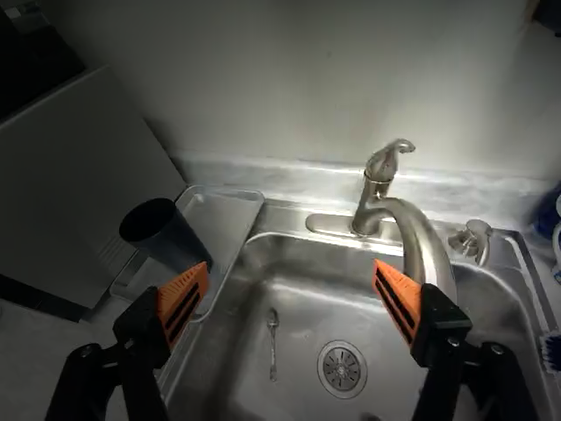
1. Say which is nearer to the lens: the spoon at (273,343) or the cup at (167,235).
The cup
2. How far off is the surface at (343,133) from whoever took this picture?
Roughly 0.425 meters
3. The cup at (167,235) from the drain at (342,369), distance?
Roughly 0.489 meters
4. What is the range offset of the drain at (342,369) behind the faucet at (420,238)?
Roughly 0.273 meters
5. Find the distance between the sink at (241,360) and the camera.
Roughly 0.507 meters
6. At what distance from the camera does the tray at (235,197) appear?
Roughly 0.574 meters
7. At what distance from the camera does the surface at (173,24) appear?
Roughly 0.349 meters
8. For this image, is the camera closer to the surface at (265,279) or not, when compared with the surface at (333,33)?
No
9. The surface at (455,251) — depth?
Roughly 0.418 meters
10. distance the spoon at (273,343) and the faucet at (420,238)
Roughly 0.471 meters
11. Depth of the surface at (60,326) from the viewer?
Roughly 0.403 meters
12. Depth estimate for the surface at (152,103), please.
Roughly 0.485 meters
